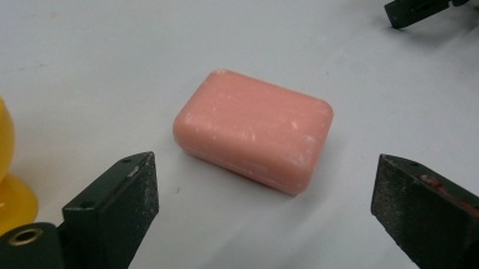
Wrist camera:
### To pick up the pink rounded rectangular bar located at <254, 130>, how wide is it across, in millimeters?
73 millimetres

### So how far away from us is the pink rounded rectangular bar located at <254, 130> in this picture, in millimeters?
138 millimetres

